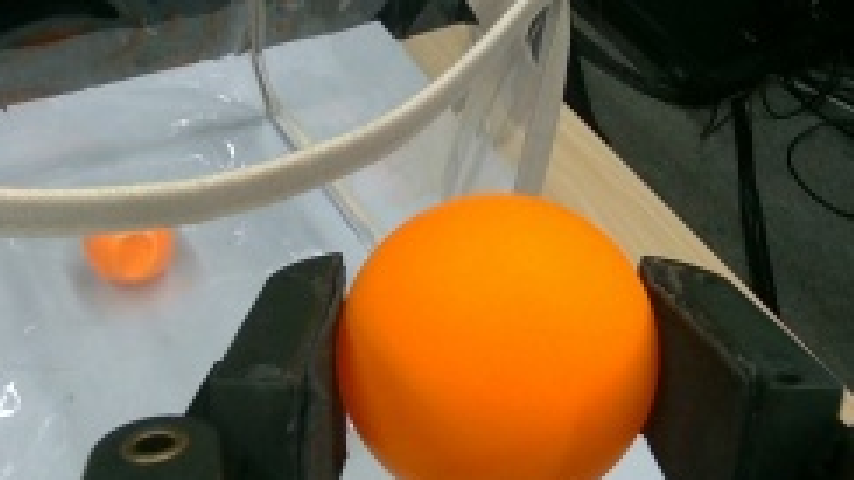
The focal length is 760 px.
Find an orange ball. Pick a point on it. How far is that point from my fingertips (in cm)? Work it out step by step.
Where the fingertips would meet: at (489, 316), depth ≈ 11.2 cm
Orange ball: at (127, 257), depth ≈ 34.7 cm
Ahead = object depth − fingertip depth = 34.7 − 11.2 = 23.5 cm
Right of the fingertips ≈ -14.6 cm
Down from the fingertips ≈ -1.3 cm
Total distance = √(ahead² + right² + down²) = √(23.5² + (-14.6)² + (-1.3)²) = 27.7 cm
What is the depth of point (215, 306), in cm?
36.7
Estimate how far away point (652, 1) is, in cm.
151.7
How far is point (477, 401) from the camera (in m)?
0.072
